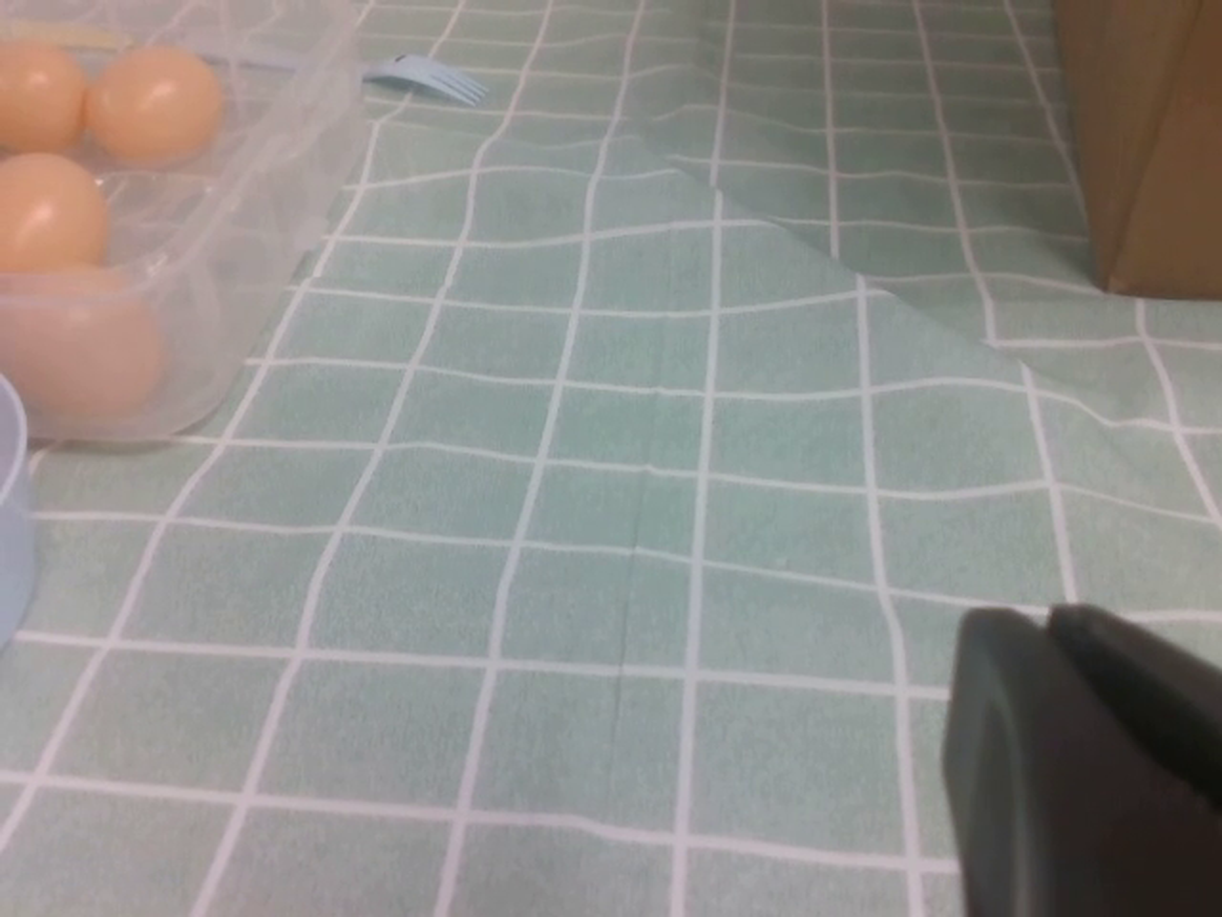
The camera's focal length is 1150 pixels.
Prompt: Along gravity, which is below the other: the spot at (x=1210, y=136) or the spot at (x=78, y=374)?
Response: The spot at (x=78, y=374) is lower.

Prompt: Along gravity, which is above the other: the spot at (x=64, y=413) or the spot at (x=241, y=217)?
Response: It's the spot at (x=241, y=217).

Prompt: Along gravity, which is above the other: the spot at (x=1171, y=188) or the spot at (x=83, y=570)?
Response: The spot at (x=1171, y=188) is higher.

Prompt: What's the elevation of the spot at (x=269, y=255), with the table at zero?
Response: It's 2.4 cm up.

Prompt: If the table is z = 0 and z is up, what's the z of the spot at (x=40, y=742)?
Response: Its height is 0.0 cm.

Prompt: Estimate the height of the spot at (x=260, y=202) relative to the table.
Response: Its height is 4.5 cm.

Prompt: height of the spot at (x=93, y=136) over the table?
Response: Its height is 1.7 cm.

